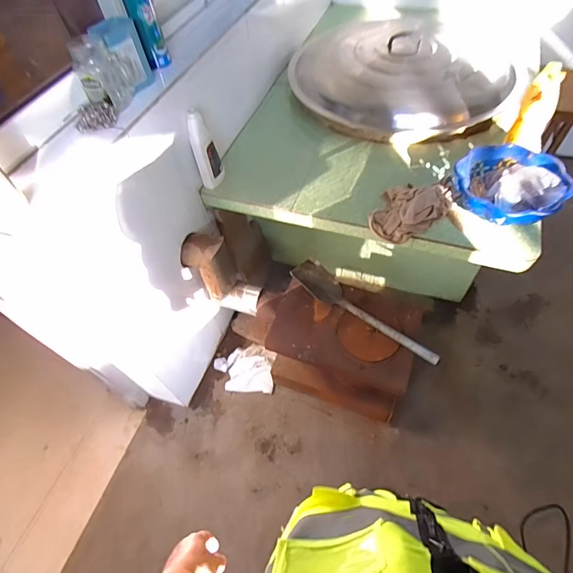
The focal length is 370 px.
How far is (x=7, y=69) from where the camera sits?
145.9 centimetres

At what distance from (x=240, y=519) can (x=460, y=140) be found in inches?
53.45

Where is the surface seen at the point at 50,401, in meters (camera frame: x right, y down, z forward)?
(-0.948, 0.460, 1.478)

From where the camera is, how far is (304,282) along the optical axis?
3.791ft

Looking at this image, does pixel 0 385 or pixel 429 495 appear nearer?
pixel 429 495

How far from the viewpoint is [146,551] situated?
1138 millimetres

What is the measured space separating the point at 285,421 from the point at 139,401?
560 mm

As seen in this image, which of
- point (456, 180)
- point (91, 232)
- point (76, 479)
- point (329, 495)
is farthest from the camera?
point (76, 479)

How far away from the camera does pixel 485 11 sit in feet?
5.642

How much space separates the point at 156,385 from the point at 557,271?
173.3 cm

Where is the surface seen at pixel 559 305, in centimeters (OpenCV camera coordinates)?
(117.5, 8.3, 158.9)

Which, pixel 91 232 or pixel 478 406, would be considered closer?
pixel 91 232

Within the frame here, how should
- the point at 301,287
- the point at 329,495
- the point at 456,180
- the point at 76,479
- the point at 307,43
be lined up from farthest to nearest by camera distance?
the point at 307,43, the point at 76,479, the point at 301,287, the point at 456,180, the point at 329,495

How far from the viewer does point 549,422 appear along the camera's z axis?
1.332 meters

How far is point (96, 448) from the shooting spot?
53.23 inches

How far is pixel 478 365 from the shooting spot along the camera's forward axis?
144.4cm

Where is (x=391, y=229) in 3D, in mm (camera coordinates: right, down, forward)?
(263, -145, 928)

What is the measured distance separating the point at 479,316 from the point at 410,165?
798 mm

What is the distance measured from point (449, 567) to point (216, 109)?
1189 mm

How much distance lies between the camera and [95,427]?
1.412 m

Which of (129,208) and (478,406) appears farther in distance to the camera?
(478,406)

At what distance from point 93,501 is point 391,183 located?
55.86 inches

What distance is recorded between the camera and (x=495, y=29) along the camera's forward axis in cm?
174.3
